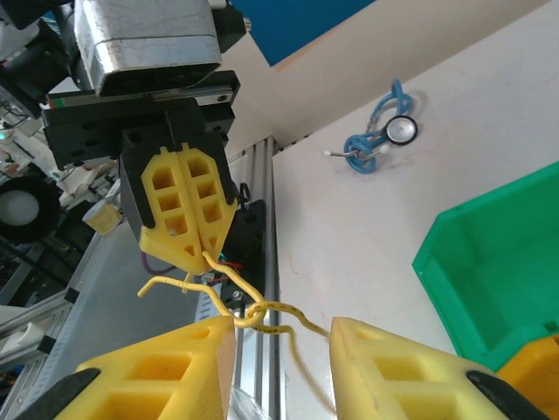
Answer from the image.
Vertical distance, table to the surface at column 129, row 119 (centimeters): 29
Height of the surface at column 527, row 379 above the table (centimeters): 6
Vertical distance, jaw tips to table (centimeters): 24
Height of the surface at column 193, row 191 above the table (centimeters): 25
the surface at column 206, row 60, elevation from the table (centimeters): 30
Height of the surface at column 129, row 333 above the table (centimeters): 0
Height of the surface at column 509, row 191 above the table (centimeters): 8
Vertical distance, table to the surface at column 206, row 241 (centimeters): 23
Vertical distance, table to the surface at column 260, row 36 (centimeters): 18
